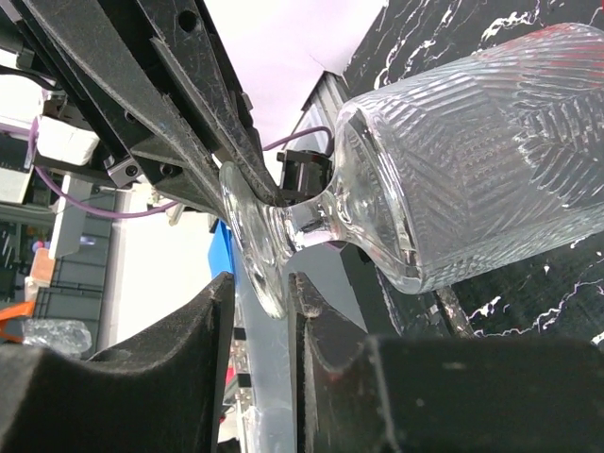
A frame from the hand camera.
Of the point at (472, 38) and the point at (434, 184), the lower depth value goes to the point at (434, 184).
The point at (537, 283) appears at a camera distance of 15.0 inches.
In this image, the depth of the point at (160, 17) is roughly 5.8 inches.
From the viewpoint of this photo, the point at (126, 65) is 5.7 inches away.
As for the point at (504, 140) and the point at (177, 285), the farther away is the point at (177, 285).
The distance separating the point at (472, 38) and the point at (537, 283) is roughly 12.0 inches.
